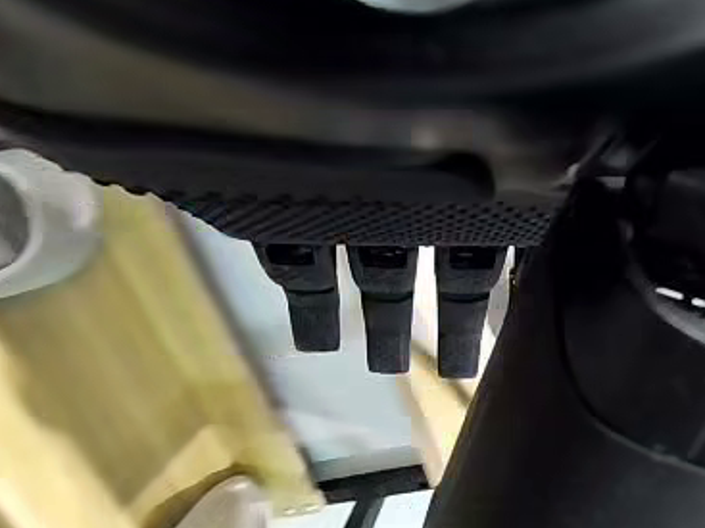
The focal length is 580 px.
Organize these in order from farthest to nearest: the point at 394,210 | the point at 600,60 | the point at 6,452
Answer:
the point at 6,452, the point at 394,210, the point at 600,60

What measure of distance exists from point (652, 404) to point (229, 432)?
0.655m

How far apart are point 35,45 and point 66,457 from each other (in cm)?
53.1

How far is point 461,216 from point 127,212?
0.605 meters

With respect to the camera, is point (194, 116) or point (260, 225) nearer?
point (194, 116)

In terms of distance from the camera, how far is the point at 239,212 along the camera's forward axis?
87 millimetres

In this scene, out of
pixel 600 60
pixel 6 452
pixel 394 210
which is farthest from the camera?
pixel 6 452

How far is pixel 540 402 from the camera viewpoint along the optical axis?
5.7cm

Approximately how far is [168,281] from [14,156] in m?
0.204

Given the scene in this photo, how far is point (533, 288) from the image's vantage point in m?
0.060

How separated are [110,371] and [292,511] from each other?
0.787ft

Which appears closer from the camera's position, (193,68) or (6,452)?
(193,68)

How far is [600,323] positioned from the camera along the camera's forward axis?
0.171 feet

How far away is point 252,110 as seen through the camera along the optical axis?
0.182 ft

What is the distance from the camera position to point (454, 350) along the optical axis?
0.172 meters

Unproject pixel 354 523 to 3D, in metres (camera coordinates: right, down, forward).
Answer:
(0.001, 0.255, 0.550)

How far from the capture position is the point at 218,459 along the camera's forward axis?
65.3 cm

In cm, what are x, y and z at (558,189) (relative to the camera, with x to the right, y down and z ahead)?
(2.1, -0.8, 5.9)

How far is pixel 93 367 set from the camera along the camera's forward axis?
554 mm

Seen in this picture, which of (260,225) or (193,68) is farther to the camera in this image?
(260,225)

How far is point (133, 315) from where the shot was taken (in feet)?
2.022

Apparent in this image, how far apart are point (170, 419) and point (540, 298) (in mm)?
617

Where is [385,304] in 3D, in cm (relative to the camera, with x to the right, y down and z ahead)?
(0.9, 1.2, 16.5)
